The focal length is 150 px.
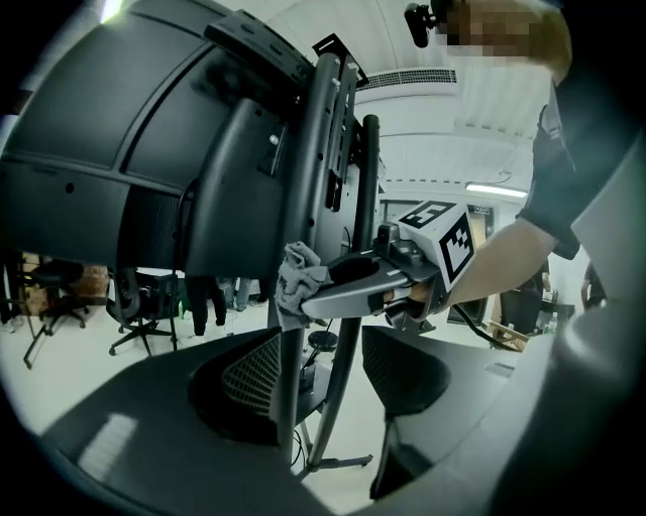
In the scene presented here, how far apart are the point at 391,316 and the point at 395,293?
5.4cm

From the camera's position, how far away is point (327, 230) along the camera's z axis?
377 mm

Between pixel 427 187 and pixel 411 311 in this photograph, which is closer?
pixel 411 311

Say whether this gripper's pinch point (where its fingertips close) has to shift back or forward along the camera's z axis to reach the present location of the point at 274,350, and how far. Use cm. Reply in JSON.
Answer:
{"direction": "back", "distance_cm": 2.9}

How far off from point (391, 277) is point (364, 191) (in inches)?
11.33

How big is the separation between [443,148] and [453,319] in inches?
136.34

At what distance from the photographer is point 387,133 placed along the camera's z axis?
1500mm

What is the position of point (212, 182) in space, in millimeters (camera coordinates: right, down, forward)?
(-162, -107, 184)

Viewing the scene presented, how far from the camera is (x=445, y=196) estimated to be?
2750 millimetres

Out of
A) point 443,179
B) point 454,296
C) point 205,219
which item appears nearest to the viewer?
point 454,296

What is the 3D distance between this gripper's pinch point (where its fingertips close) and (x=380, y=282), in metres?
0.05

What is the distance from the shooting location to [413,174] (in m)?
2.67

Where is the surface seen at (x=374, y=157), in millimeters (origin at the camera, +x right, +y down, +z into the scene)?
(137, -254, 346)

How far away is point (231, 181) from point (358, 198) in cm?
27.8

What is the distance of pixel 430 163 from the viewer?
2.17m

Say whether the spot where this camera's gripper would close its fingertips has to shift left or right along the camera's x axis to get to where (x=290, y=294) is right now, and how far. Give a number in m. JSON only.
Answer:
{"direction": "left", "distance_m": 0.036}

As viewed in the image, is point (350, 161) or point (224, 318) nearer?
point (350, 161)

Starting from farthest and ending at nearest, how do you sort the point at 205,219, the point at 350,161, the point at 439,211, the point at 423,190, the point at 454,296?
1. the point at 423,190
2. the point at 350,161
3. the point at 205,219
4. the point at 454,296
5. the point at 439,211

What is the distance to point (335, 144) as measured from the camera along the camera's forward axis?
0.28m

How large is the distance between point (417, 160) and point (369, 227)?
2.94 meters

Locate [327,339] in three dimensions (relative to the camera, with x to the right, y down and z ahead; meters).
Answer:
(0.055, 0.886, 1.480)

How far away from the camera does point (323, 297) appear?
4.90 inches

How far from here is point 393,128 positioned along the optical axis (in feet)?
4.56

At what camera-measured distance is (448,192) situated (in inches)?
104.95

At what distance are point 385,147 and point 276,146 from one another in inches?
104.96

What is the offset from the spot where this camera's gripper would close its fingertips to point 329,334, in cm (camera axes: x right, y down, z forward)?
(7.2, 82.8, 147.0)

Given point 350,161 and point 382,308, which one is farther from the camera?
point 350,161
